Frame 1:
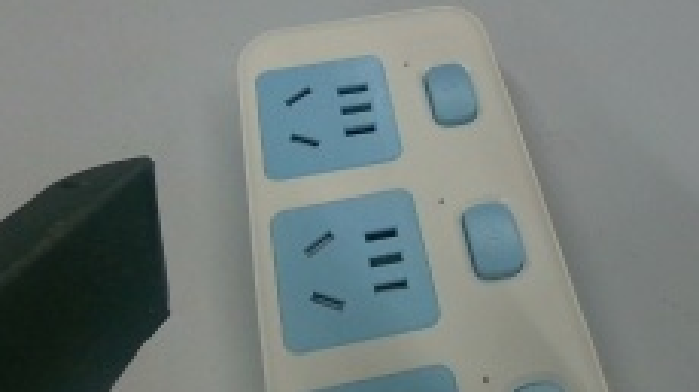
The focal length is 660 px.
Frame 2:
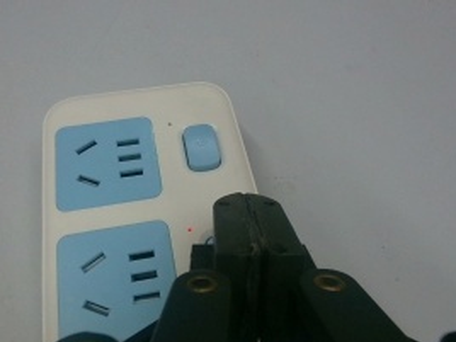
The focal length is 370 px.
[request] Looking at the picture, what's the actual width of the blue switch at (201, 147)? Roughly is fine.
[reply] 1 centimetre.
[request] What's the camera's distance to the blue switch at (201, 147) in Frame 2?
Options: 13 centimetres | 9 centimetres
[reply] 13 centimetres
